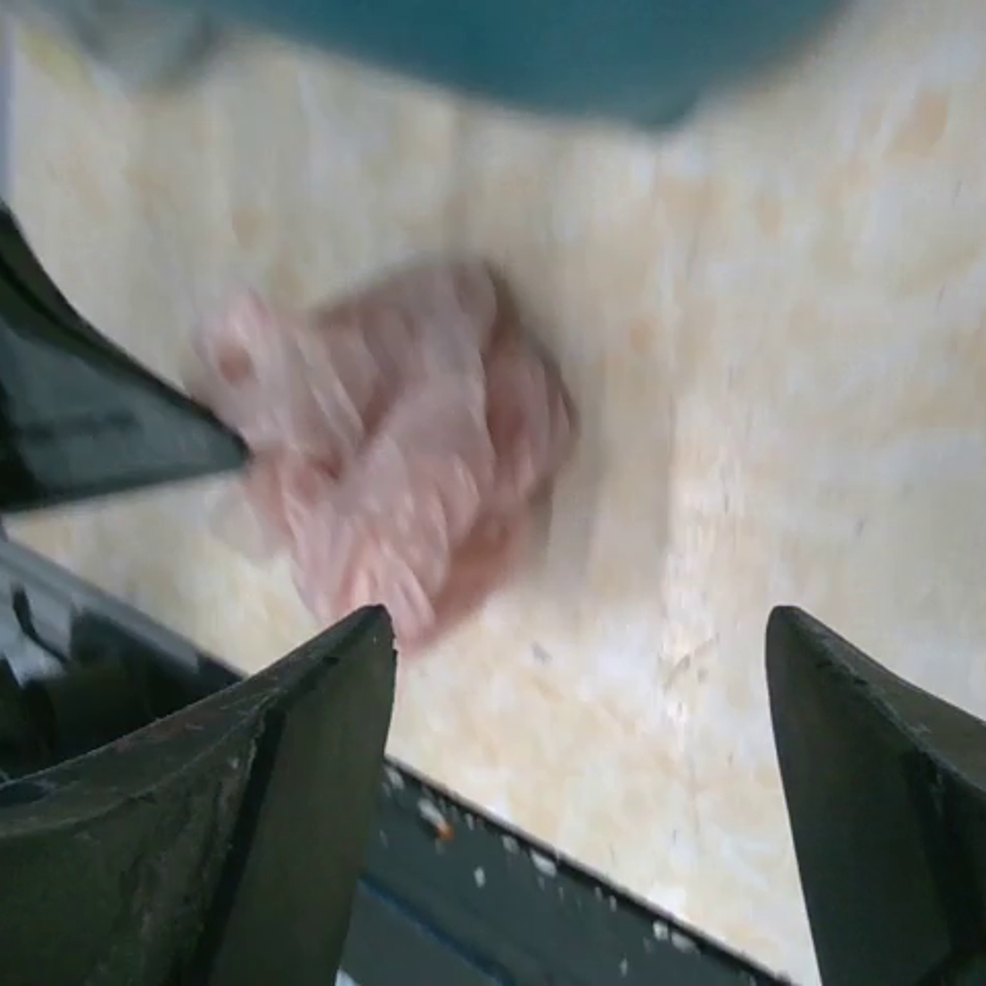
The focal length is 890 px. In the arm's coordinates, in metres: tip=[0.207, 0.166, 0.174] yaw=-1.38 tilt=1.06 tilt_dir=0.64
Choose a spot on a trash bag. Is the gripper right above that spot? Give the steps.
Trash bag: pixel (389, 442)
Where the gripper would land: (894, 580)
Error right in the picture ≈ -0.138 m
Error up in the picture ≈ 0.043 m
Picture right, in the arm's axes = (cos(yaw), sin(yaw)) = (cos(-1.38), sin(-1.38)) = (0.190, -0.982)
Picture up, in the arm's axes = (-sin(yaw), cos(yaw)) = (0.982, 0.190)
Move = error right × picture right + error up × picture up = -0.138 × (0.190, -0.982) + 0.043 × (0.982, 0.190) = (0.016, 0.144) m
Target = tip + move = (0.207, 0.166) + (0.016, 0.144) = (0.223, 0.310) m
Length of the move = √(0.016² + 0.144²) = 0.145 m
Lined up (within 0.02 m)? 0.145 ≥ 0.02, so no
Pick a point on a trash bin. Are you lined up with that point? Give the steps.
Trash bin: pixel (553, 42)
Where the gripper would land: (894, 580)
Error right in the picture ≈ -0.051 m
Error up in the picture ≈ 0.140 m
Picture right, in the arm's axes = (cos(yaw), sin(yaw)) = (cos(-1.38), sin(-1.38)) = (0.190, -0.982)
Picture up, in the arm's axes = (-sin(yaw), cos(yaw)) = (0.982, 0.190)
Move = error right × picture right + error up × picture up = -0.051 × (0.190, -0.982) + 0.140 × (0.982, 0.190) = (0.128, 0.077) m
Target = tip + move = (0.207, 0.166) + (0.128, 0.077) = (0.335, 0.243) m
Length of the move = √(0.128² + 0.077²) = 0.149 m
Lined up (within 0.02 m)? 0.149 ≥ 0.02, so no
